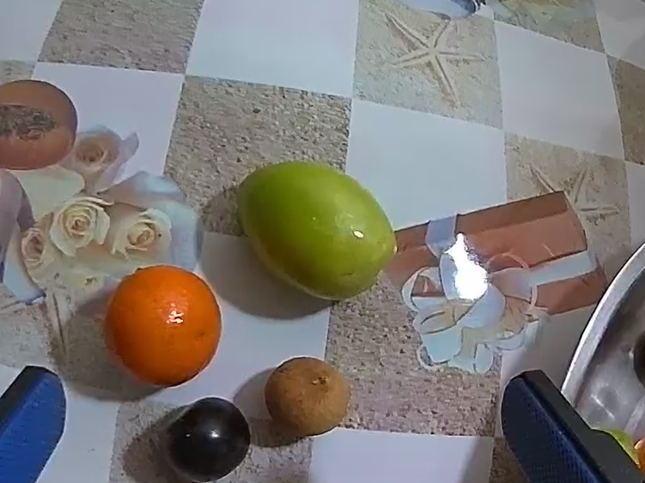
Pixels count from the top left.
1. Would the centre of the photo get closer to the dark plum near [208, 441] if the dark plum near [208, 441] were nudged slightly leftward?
no
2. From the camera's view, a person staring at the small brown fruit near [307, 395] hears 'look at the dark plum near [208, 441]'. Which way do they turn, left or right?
left
